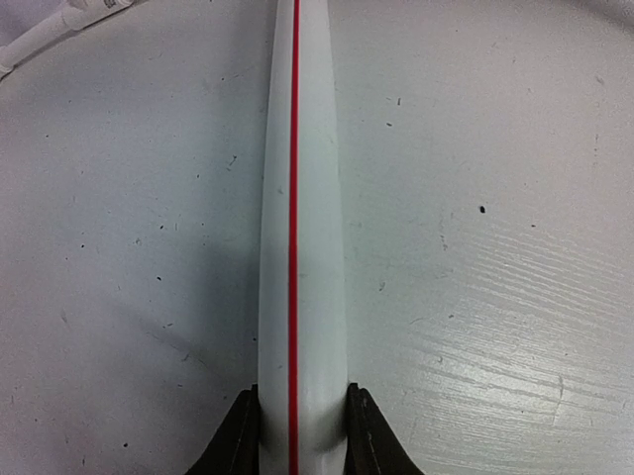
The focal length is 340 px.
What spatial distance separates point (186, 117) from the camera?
5.89 inches

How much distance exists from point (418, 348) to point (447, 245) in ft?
0.115

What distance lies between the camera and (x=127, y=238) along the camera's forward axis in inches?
5.18

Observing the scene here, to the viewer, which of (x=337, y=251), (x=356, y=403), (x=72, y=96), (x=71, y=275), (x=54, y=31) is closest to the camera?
(x=356, y=403)

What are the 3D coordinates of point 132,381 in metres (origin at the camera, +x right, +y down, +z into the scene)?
(-0.068, 0.058, 0.109)

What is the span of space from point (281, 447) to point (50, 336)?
123 mm

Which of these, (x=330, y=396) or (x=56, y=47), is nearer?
(x=330, y=396)

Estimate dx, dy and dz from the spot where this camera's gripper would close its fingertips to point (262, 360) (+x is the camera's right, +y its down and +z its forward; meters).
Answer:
(-0.015, -0.010, 0.009)

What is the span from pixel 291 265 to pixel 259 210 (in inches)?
1.05

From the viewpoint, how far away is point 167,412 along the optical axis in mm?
103

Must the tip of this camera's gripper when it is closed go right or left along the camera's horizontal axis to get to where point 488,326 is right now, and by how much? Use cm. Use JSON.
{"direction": "right", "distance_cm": 5.7}

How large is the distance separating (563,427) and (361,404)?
0.237 ft

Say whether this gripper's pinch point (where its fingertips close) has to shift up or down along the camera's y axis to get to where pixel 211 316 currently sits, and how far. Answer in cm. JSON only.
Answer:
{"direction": "up", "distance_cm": 2.2}

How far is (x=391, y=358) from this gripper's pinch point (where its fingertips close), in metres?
0.028

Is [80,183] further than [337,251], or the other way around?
[80,183]

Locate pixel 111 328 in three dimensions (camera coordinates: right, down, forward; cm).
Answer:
(-8.1, 4.0, 11.9)

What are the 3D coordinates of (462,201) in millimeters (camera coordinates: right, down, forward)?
(54, -11, 110)

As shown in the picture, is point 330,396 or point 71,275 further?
point 71,275

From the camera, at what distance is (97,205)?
0.142m

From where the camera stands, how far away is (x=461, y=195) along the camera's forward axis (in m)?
0.111

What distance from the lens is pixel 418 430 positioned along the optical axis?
8.8cm

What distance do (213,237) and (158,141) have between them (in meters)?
0.064

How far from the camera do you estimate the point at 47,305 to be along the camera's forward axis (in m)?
0.130

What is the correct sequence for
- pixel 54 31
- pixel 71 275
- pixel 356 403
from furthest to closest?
pixel 54 31, pixel 71 275, pixel 356 403

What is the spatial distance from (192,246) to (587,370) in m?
0.152

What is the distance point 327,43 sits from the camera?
142mm

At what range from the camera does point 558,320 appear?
0.089m
